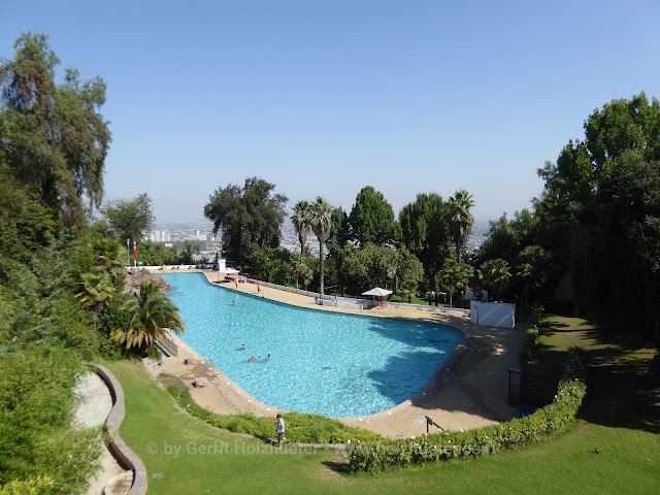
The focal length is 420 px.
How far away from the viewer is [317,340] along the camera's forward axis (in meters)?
30.5

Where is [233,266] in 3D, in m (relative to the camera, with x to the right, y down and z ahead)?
(-14.70, 2.91, 63.69)

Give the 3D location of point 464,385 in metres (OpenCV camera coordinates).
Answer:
(6.67, 6.83, 20.72)

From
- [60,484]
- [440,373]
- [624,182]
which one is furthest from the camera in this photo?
[440,373]

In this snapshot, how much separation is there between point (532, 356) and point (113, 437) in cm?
1963

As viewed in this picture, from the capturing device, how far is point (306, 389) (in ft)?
73.4

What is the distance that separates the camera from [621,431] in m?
13.4

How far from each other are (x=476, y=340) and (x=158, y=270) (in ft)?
158

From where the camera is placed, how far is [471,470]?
1135cm

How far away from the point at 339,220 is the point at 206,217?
2147cm

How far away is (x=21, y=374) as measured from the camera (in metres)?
9.16

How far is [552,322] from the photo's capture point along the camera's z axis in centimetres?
3042

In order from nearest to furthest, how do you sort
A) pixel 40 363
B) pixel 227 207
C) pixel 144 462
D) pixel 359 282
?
1. pixel 40 363
2. pixel 144 462
3. pixel 359 282
4. pixel 227 207

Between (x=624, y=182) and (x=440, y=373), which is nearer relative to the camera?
(x=624, y=182)

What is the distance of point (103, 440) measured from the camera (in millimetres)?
10578

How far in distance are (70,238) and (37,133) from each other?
6.89 metres

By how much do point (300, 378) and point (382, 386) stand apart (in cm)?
468

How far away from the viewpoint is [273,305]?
40844 millimetres

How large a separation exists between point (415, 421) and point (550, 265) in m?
22.9

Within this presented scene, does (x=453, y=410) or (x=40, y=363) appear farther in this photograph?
(x=453, y=410)

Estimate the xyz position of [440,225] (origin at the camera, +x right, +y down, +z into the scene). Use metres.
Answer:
(12.93, -2.59, 48.72)

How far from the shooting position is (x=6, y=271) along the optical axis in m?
23.6

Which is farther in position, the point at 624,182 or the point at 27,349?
the point at 624,182
